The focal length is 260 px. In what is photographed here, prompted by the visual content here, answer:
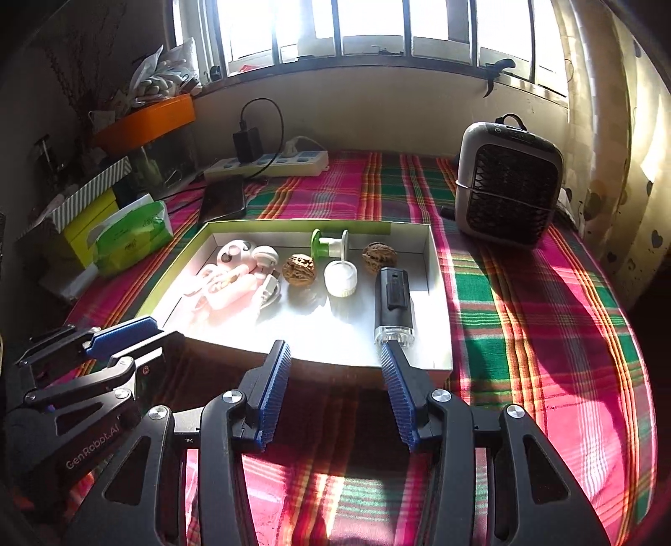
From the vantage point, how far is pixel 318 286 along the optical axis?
0.229 metres

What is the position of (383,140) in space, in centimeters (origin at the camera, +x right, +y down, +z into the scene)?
(10.5, -29.8, 48.2)

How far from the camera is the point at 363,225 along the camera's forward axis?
0.785ft

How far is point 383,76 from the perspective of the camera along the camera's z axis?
15.10 inches

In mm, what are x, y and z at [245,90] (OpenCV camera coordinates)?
(-200, -433, 441)

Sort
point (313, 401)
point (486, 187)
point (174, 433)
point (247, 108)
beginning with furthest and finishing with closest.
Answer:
point (247, 108) > point (486, 187) > point (313, 401) > point (174, 433)

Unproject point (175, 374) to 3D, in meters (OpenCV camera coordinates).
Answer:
(-0.130, 0.076, 0.174)

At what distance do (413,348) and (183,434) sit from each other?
0.157 m

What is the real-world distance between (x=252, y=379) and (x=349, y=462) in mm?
90

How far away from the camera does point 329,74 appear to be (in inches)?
15.77

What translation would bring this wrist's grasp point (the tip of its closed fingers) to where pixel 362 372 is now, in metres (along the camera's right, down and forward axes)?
(0.015, 0.015, 0.011)

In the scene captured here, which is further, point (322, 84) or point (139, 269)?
point (322, 84)

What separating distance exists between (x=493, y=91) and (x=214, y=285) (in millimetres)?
586

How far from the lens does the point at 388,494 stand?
0.361ft

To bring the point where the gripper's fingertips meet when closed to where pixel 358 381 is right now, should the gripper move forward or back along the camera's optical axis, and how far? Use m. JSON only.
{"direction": "forward", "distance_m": 0.019}

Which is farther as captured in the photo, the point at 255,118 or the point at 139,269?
the point at 255,118

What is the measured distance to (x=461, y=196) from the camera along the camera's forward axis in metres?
0.242

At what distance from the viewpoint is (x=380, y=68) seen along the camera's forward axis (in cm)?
37.4

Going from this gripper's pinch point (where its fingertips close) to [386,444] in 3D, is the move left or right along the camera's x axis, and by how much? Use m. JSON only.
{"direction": "right", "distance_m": 0.031}

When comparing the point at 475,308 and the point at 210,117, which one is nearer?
the point at 475,308

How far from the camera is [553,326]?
171 mm

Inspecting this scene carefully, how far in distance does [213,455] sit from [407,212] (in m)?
0.316

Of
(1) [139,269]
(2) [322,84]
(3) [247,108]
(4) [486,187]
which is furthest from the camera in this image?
(3) [247,108]

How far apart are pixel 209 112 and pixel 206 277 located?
517mm

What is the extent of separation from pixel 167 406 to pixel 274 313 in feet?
0.398

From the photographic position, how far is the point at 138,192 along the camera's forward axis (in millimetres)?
455

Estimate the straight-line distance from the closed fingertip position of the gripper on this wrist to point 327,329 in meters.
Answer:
0.067
